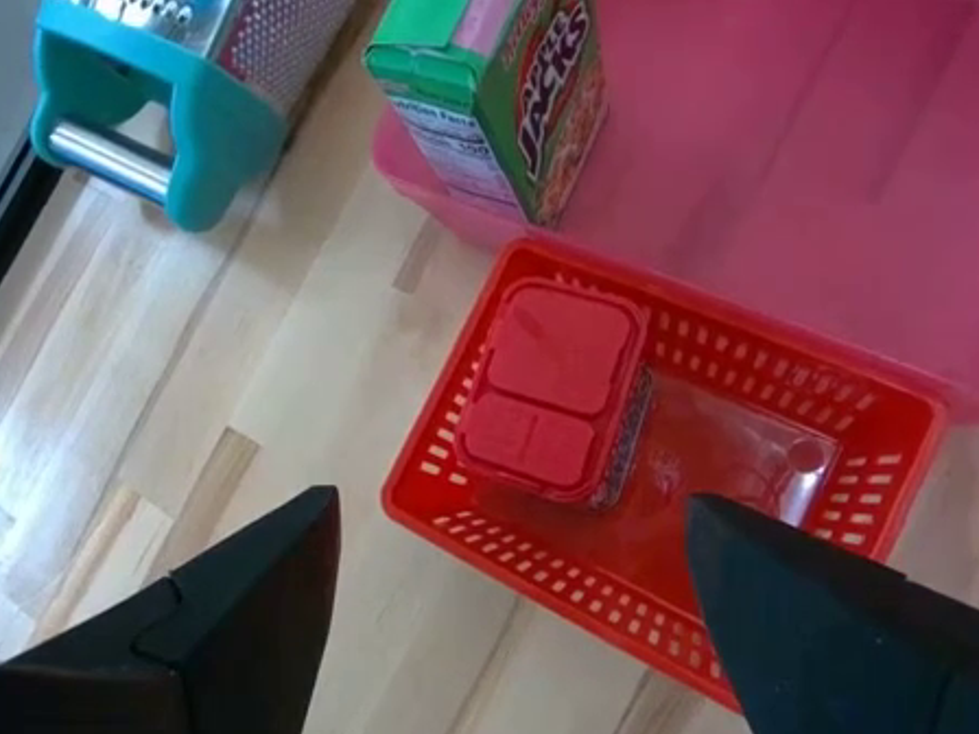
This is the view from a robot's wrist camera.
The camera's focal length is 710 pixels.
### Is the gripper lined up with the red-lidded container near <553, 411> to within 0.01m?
no

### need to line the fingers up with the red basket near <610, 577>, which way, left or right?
right

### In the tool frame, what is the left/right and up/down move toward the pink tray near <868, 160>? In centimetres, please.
right by 15.9cm, up by 4.8cm

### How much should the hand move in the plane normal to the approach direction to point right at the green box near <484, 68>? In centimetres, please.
left by 0.1cm, up by 7.5cm

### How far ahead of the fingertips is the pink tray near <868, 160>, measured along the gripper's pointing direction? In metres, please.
0.204m

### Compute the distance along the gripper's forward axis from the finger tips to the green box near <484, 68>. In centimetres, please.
13.2cm

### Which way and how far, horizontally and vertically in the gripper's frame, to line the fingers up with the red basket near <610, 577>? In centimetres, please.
right by 5.3cm, down by 10.6cm

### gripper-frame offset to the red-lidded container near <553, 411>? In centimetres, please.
right by 2.1cm, down by 2.3cm, forward by 10.4cm

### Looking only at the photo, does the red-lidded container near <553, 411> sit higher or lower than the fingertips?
higher

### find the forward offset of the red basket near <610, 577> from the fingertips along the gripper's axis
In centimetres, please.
14.0cm

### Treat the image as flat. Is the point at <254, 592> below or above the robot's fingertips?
below

